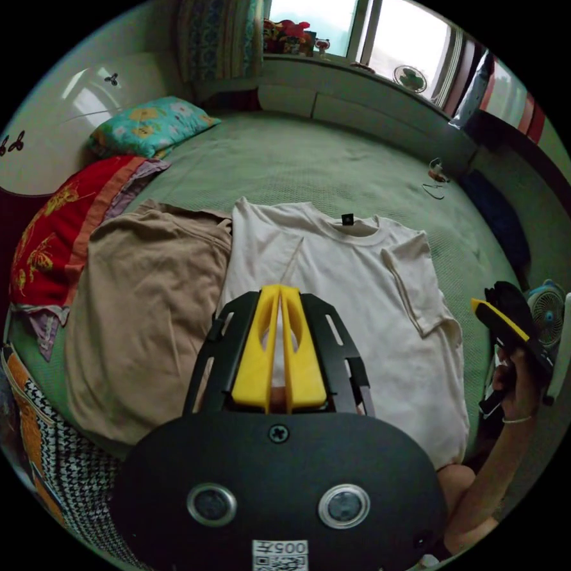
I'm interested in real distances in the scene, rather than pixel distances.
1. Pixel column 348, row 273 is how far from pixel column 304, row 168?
About 39.8 cm
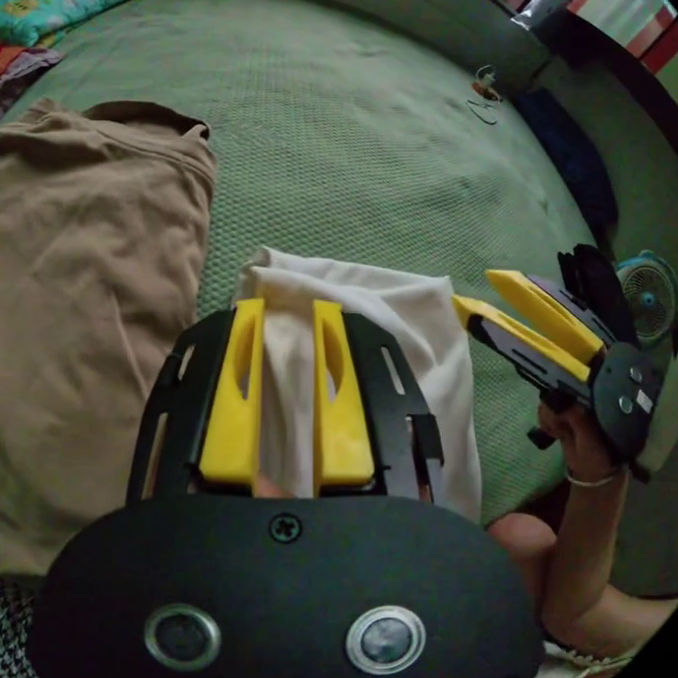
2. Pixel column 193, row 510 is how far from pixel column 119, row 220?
About 18.6 cm
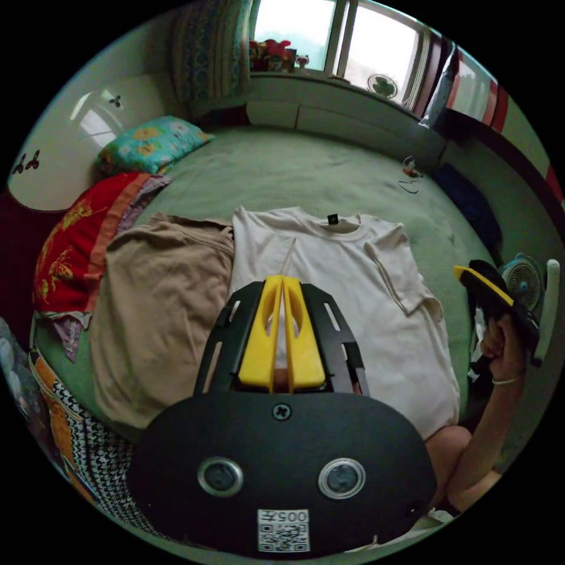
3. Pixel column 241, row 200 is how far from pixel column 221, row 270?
About 26.6 cm
